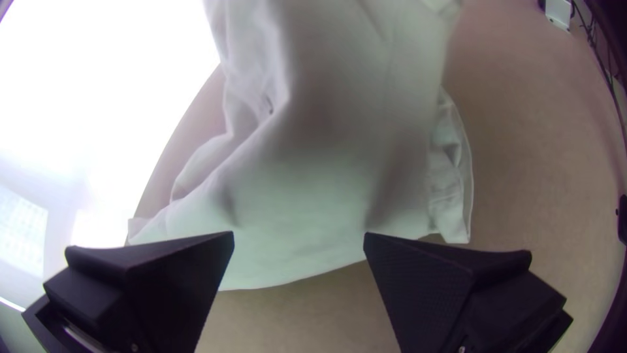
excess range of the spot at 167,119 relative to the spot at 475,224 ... 17.6 inches.
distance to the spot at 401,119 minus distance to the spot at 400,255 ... 1.7 inches.
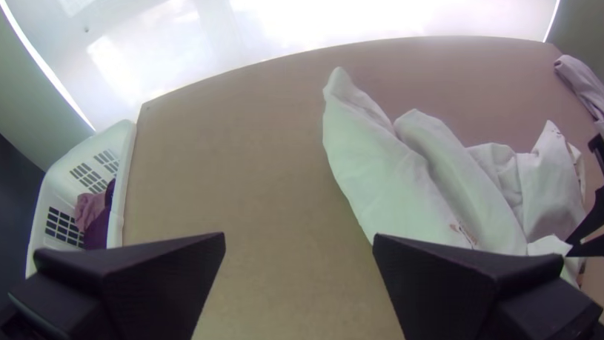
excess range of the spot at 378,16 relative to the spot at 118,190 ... 10.0 inches.
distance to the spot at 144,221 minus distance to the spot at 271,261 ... 1.9 inches.
